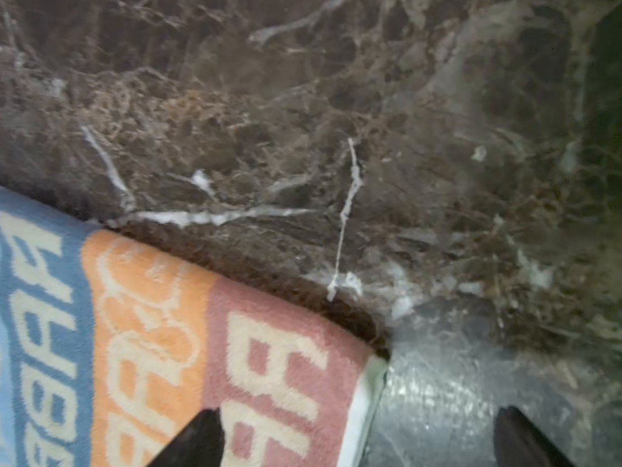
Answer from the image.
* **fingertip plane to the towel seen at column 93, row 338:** 6.5 centimetres
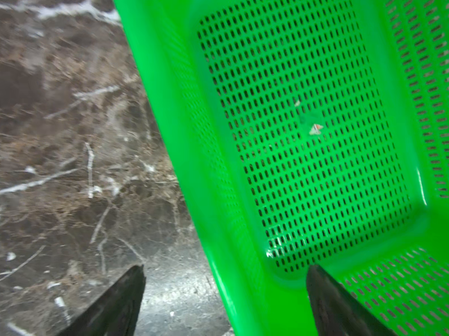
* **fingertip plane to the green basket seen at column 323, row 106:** 14.9 centimetres
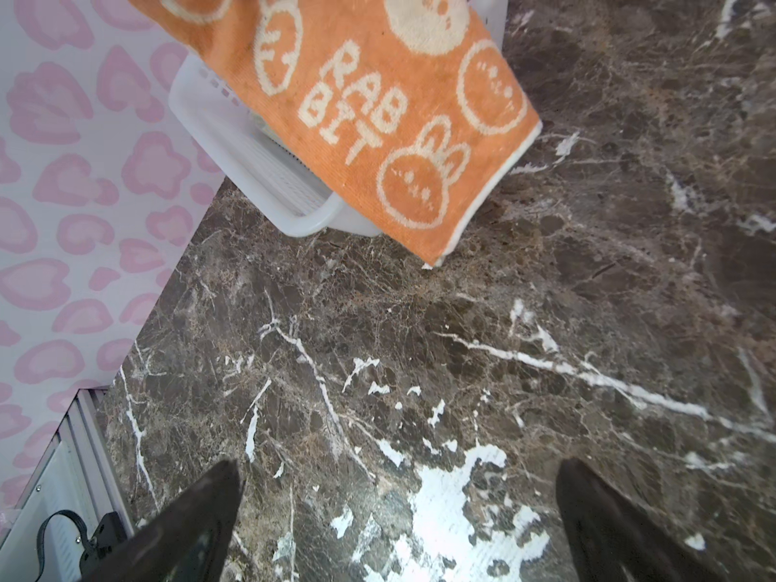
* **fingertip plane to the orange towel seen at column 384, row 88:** 16.2 centimetres
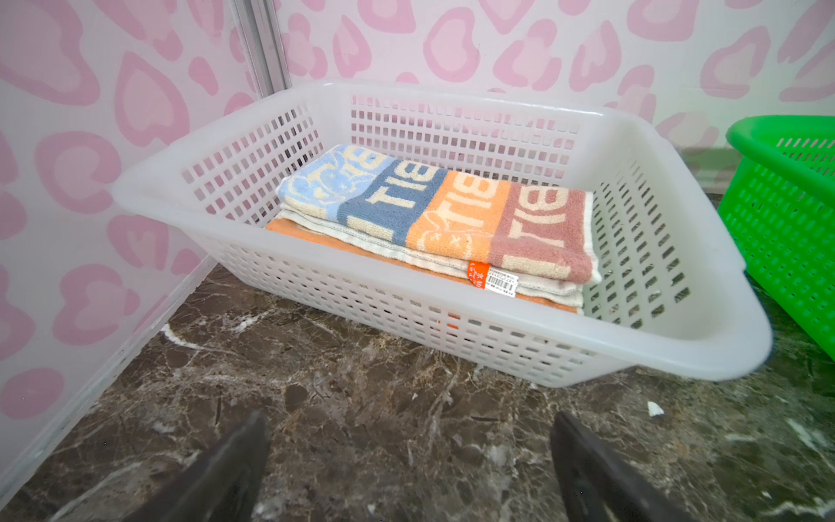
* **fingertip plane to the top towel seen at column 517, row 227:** 16.6 centimetres
